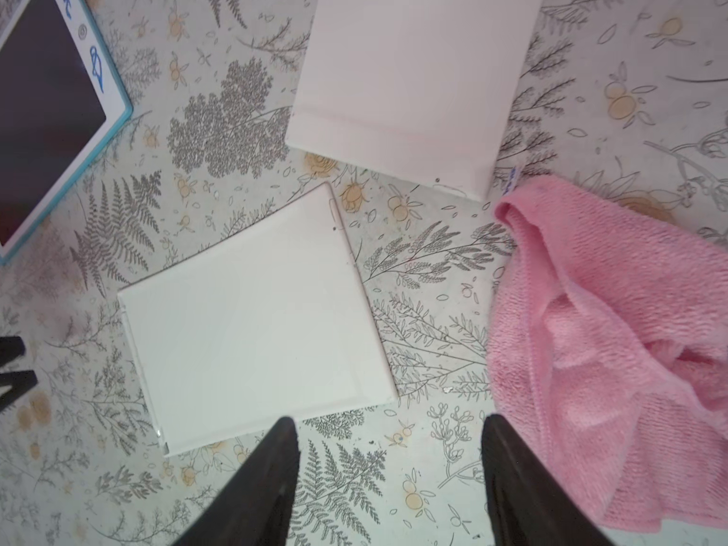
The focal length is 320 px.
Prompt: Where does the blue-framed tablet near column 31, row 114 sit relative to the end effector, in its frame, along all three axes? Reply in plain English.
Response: 32.5cm left, 6.7cm up and 24.6cm forward in the gripper frame.

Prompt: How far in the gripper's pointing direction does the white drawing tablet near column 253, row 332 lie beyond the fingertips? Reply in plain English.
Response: The white drawing tablet near column 253, row 332 is 13.4cm ahead.

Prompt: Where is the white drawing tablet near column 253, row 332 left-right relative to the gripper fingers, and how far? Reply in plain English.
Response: 10.6cm left, approximately.

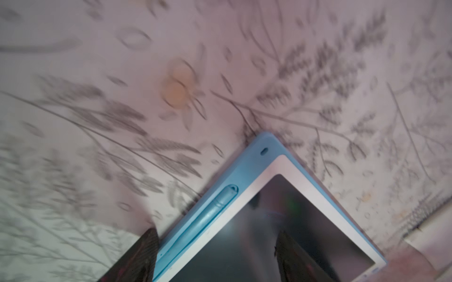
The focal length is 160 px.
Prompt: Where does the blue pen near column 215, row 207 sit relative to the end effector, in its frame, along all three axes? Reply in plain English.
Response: 0.4cm left, 1.7cm up and 0.4cm forward in the gripper frame.

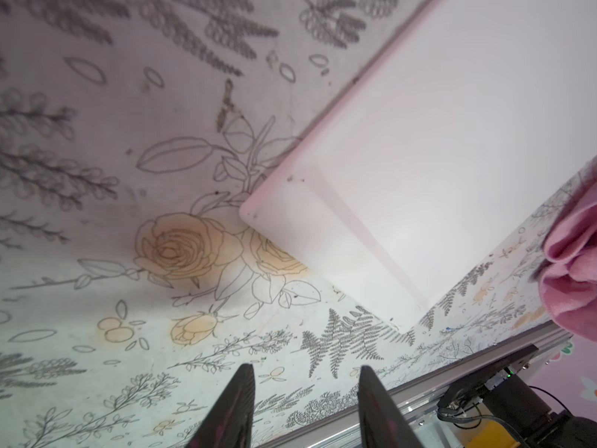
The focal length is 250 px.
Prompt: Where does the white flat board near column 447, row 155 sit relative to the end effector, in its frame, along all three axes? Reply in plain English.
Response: 6.1cm right, 6.5cm up and 5.4cm forward in the gripper frame.

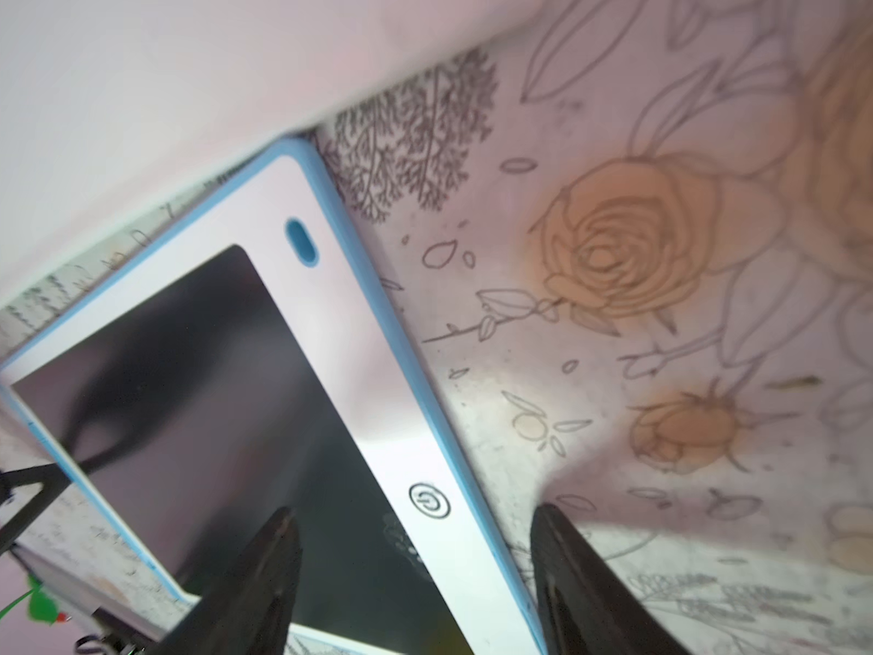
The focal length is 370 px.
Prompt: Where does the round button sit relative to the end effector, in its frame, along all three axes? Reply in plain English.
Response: 0.4cm right, 0.0cm up and 0.9cm forward in the gripper frame.

